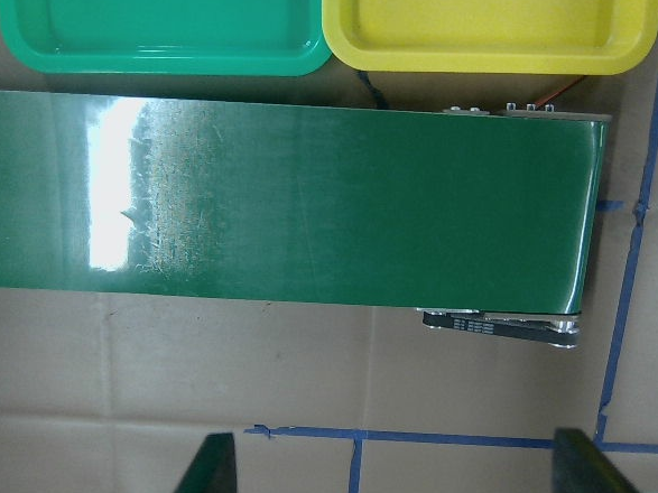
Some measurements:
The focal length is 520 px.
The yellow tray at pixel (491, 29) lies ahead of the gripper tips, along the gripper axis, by 11.3 inches.
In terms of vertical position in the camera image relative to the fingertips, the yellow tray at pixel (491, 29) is further up.
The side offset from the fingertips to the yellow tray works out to 4.0 inches right.
